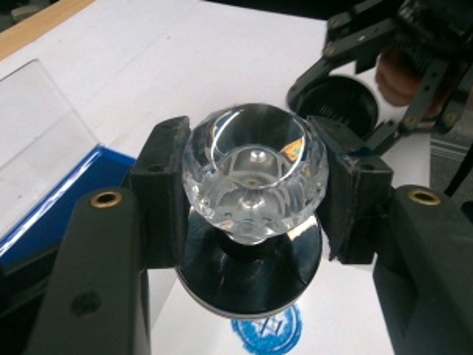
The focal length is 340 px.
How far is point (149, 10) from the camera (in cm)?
51.8
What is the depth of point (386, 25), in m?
0.23
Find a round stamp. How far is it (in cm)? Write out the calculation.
Position in the image: (270, 335)
Opposite edges: (244, 340), (301, 325)
Size in the image = √((301 − 244)² + (340 − 325)²) = 59 px
Actual size ≈ 3.8 cm
Depth = focal length × actual size / size in the image = 340 × 3.8 / 59 = 21.9 cm
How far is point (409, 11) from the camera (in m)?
0.22
